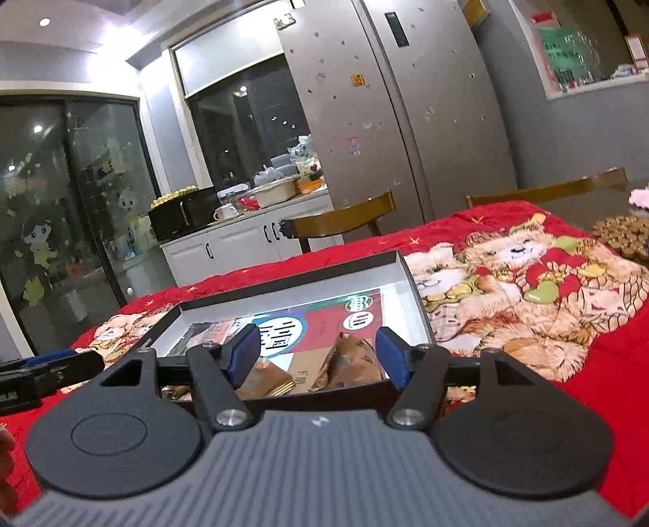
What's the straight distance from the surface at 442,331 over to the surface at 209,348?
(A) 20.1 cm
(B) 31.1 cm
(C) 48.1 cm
(A)
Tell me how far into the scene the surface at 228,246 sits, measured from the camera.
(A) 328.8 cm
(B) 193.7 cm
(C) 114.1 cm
(B)
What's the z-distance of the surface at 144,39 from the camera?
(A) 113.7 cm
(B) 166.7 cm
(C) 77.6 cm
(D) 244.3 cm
(B)
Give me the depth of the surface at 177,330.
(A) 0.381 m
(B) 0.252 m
(A)
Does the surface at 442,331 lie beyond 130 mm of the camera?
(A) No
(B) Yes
(B)
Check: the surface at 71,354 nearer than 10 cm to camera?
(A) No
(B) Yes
(A)
